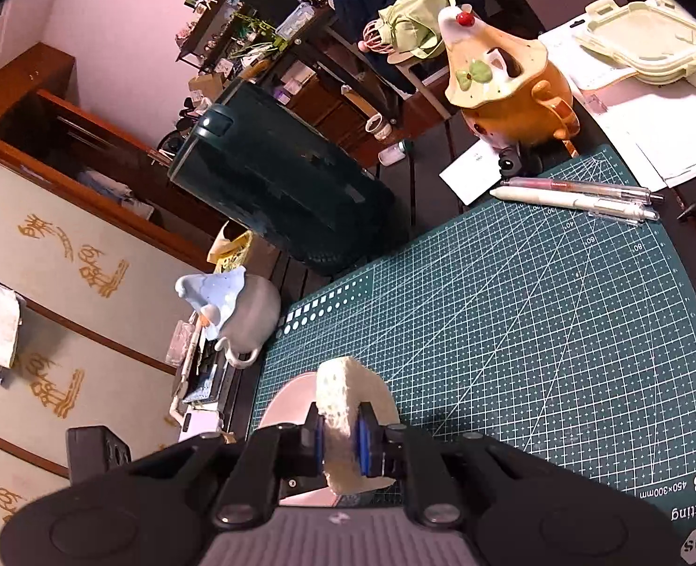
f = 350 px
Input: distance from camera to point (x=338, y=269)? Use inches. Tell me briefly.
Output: From the lens, point (x=338, y=269) is about 16.5 in away.
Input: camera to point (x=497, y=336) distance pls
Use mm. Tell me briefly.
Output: Looking through the camera, point (x=497, y=336) is about 220 mm away.
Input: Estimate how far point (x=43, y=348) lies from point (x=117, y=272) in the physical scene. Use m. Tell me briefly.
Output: Measured point to point, point (x=117, y=272) and point (x=43, y=348) are 0.605 m apart.
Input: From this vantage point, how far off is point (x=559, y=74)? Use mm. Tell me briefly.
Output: In this image, the depth of point (x=559, y=74) is roughly 217 mm.
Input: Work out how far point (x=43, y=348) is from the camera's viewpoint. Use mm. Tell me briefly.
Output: From where the picture was taken, point (x=43, y=348) is about 1178 mm away.
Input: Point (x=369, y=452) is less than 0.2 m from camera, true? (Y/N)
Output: Y
